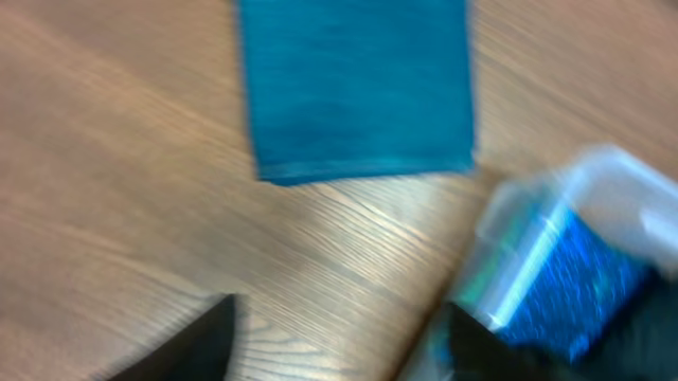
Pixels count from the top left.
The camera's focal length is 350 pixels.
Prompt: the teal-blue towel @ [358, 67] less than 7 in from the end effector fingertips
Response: No

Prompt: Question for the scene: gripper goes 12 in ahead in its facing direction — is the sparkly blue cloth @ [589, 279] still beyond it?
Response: No

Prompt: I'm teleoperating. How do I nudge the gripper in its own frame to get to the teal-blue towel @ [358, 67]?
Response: Right 0.7 in / up 1.4 in / forward 10.6 in

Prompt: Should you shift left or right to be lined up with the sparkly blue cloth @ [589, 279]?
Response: Right

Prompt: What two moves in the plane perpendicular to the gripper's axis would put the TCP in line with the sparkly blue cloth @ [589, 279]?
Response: Right 9.5 in / down 5.9 in

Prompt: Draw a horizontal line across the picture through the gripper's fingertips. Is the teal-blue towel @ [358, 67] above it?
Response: Yes

